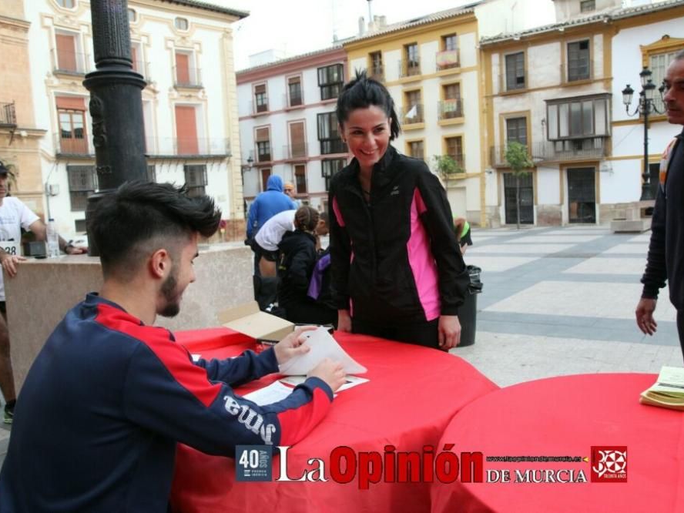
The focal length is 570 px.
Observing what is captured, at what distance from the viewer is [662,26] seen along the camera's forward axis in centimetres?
2449

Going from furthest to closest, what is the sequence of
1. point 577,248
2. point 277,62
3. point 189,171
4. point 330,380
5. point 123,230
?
point 277,62, point 189,171, point 577,248, point 330,380, point 123,230

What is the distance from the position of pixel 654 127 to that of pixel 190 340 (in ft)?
89.2

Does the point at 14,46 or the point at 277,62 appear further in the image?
the point at 277,62

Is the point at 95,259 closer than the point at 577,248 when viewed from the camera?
Yes

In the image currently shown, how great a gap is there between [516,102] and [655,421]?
29733 mm

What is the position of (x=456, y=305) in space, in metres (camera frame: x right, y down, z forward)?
(0.44, 0.19, 2.16)

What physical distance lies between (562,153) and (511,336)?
79.4 ft

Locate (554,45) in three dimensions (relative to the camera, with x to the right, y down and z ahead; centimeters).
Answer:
(1021, -1010, 2725)

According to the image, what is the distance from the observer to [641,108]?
24.2 m

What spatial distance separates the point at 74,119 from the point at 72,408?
2650 centimetres

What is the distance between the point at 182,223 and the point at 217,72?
1165 inches

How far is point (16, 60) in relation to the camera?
21997 mm

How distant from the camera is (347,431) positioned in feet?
4.50

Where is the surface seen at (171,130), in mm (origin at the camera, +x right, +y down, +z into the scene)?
(-8348, -6161, 27759)

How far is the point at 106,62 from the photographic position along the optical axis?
3.28 metres

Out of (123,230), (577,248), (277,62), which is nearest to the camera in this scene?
(123,230)

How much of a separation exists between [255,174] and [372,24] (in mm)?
12390

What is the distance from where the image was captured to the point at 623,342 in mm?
5081

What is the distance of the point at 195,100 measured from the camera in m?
28.3

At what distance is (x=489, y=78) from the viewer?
2930 centimetres

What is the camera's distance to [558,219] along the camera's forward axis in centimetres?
2728
